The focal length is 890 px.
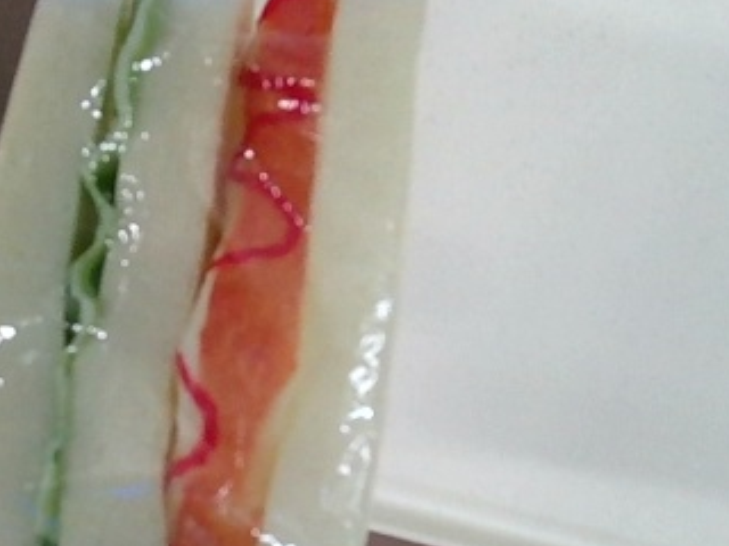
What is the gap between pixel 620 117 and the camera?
10.52 inches

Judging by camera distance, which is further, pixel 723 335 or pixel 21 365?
pixel 723 335

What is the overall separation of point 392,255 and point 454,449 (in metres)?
0.232

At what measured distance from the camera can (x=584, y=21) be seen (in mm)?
254

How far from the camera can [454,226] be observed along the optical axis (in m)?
0.286

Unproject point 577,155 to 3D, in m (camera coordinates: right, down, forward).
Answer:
(0.062, -0.034, 0.273)

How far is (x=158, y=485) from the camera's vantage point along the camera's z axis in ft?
0.332

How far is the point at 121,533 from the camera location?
0.099m

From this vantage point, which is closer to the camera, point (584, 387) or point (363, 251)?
point (363, 251)

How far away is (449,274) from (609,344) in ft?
0.197

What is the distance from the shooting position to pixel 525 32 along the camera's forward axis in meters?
0.256

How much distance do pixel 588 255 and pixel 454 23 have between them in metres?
0.086

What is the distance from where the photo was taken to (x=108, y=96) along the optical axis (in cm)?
12.3

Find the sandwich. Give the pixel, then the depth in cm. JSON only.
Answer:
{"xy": [171, 442], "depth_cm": 10.3}

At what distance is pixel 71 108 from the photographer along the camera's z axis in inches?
4.81

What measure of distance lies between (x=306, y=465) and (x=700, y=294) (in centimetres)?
22.4

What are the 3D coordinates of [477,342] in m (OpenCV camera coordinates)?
(0.037, 0.024, 0.307)

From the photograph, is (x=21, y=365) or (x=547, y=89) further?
(x=547, y=89)
